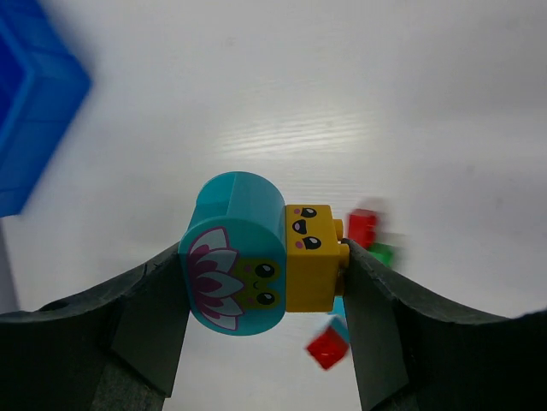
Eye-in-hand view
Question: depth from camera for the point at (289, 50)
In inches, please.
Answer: 13.3 in

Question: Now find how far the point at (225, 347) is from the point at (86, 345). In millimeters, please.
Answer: 418 mm

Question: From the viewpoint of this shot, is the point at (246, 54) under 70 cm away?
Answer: yes

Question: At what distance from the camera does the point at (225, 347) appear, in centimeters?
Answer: 44.8 cm

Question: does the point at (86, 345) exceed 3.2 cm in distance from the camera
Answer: yes

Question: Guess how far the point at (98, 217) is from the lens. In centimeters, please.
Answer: 51.9 cm

